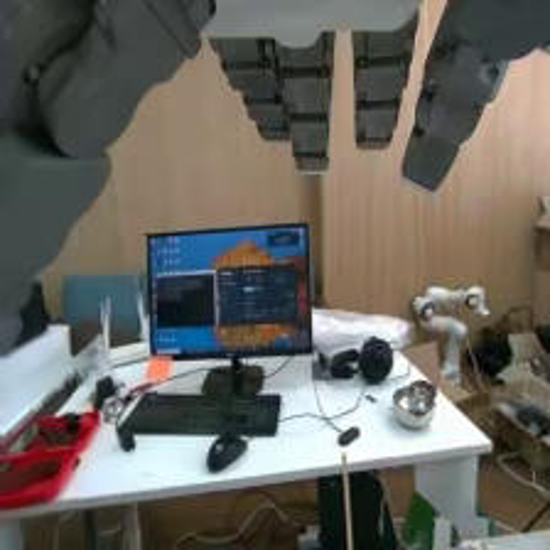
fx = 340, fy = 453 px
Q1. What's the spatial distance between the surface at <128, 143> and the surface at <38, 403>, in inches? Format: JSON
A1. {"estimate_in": 76.1}

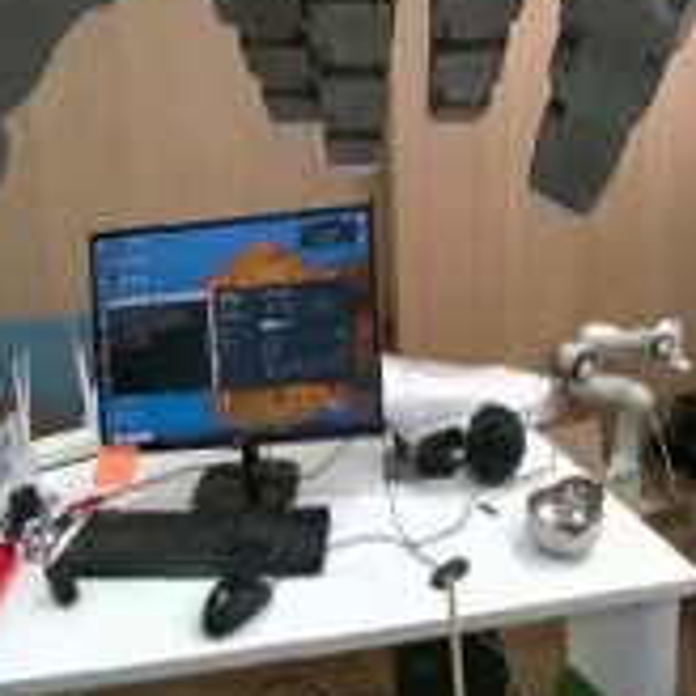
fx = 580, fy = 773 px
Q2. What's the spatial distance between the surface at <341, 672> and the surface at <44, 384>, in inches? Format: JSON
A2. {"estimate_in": 60.0}

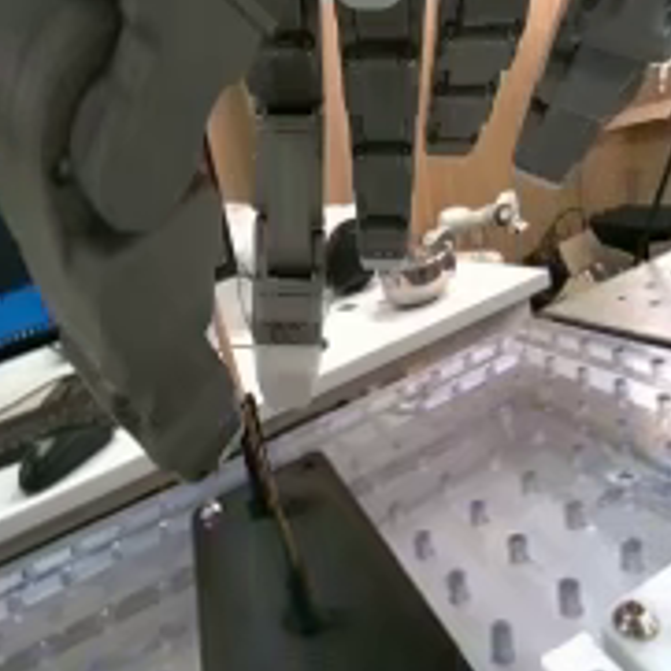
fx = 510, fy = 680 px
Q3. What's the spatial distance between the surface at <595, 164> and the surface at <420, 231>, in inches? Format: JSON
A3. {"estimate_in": 44.4}

